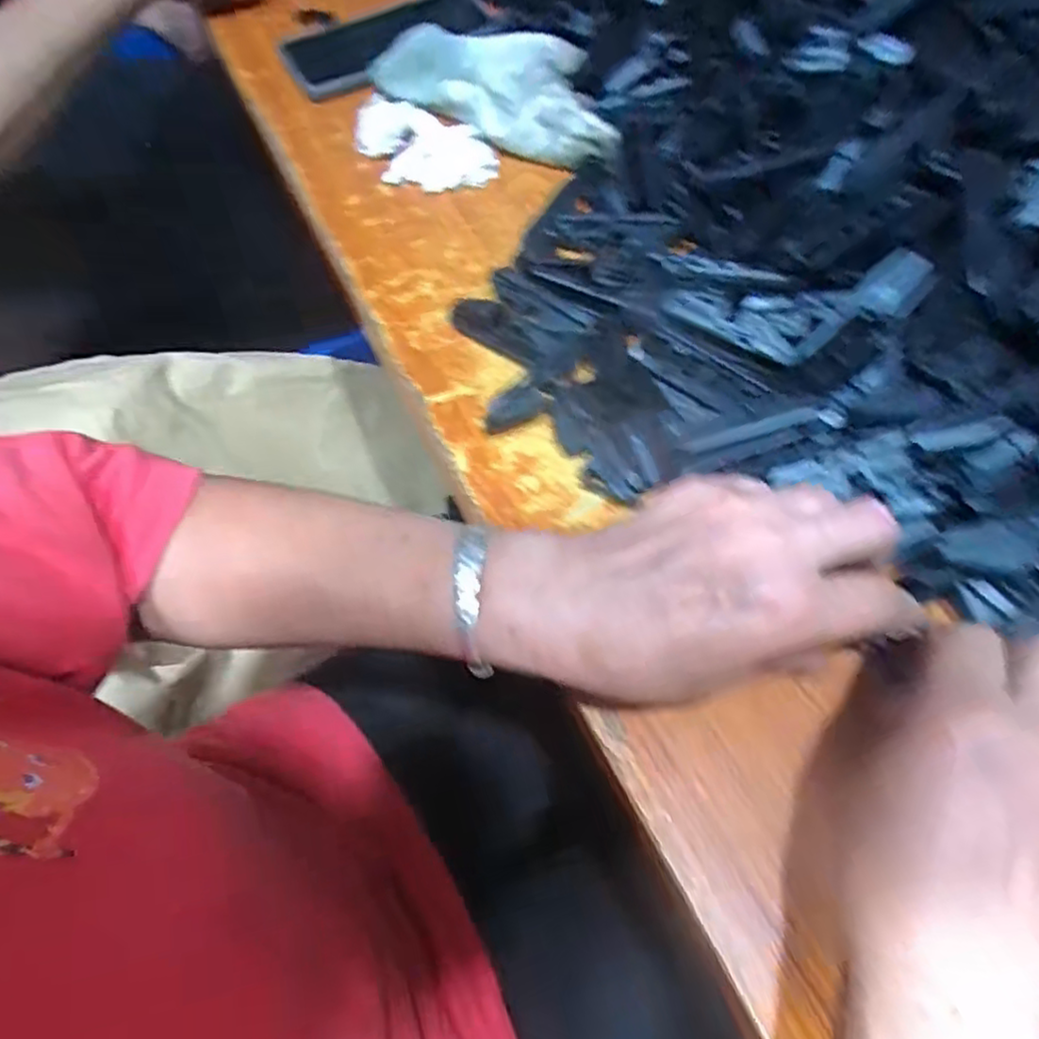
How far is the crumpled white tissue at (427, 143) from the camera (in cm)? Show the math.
Edge pixels: (354, 129), (497, 177)
True size ≈ 10.3 cm
Apparent size = √((497 − 354)² + (177 − 129)²) = 151 px
Focal length ≈ 690 px
Depth = focal length × true size / apparent size = 690 × 10.3 / 151 = 47.1 cm
